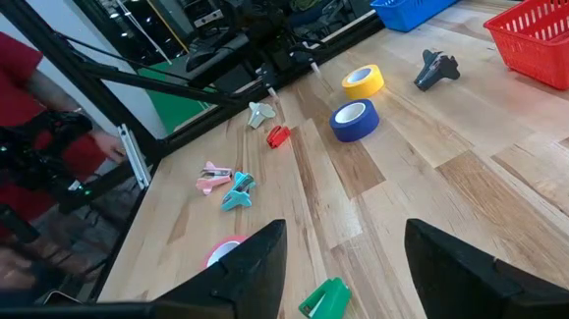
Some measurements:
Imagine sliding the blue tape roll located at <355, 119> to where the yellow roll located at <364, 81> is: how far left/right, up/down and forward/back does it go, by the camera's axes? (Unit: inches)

0.9 inches right, then 2.7 inches up, then 2.9 inches forward

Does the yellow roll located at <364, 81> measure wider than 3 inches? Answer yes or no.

no

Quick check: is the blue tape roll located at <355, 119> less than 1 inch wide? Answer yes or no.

no

